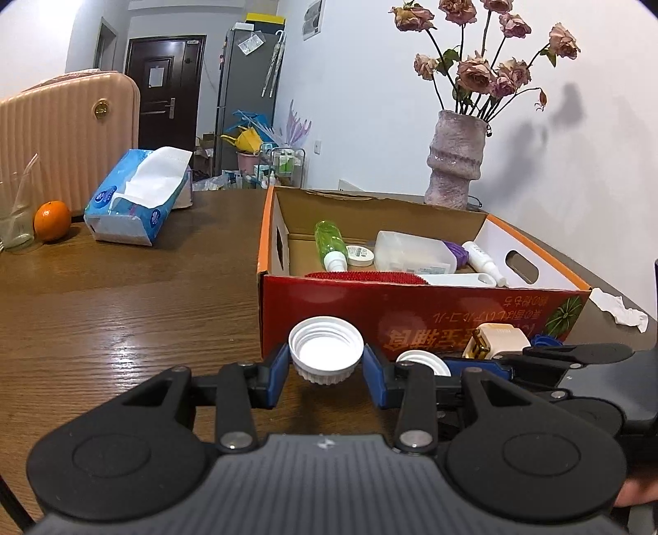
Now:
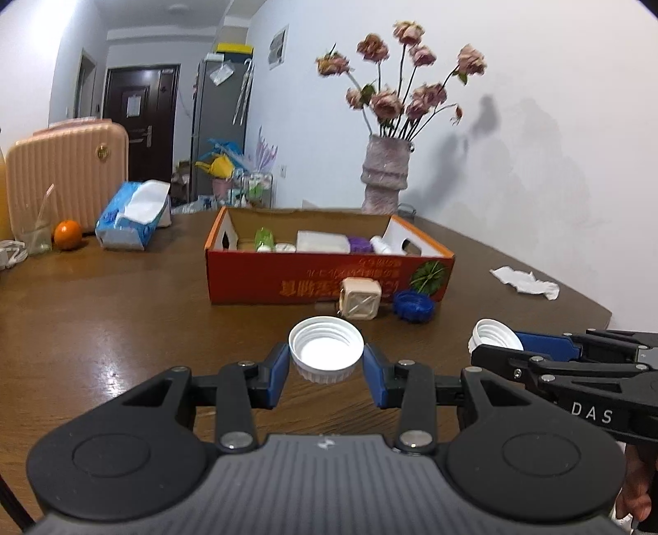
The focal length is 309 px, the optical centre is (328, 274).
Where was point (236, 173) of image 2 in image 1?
[265, 147]
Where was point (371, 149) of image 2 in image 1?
[443, 128]
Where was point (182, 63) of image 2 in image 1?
[208, 34]
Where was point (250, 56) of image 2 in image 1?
[281, 27]
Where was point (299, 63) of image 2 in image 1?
[338, 34]
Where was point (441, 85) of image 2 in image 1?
[527, 64]
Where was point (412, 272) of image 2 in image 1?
[553, 312]
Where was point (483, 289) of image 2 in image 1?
[589, 320]
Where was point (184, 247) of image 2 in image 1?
[210, 242]
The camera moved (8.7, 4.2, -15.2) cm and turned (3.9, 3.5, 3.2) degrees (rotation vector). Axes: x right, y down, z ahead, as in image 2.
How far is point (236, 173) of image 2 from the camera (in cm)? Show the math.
Match in image 1: (265, 147)
Lens distortion: too large to triangulate
Depth by eye ~ 235.1 cm
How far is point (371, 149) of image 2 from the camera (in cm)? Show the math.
Match in image 1: (443, 128)
Lens distortion: too large to triangulate
Depth by eye ~ 79.6 cm
